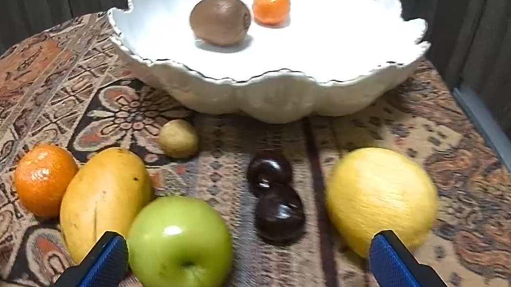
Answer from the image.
<question>With axes x right, y down, z forward, give the vector in cm that goes from the camera to the green apple.</question>
<answer>-2.7, 4.0, 11.3</answer>
<question>Tell me the coordinates of the large yellow lemon in the camera's frame of reference, where the axes are x right, y down, z forward, in cm.</question>
<answer>5.8, 2.3, 12.3</answer>
<question>Relative to the camera, what is the 3D location of the yellow mango? Give three values in cm along the axes x right, y down, z forward.</question>
<answer>-7.3, 2.8, 13.8</answer>
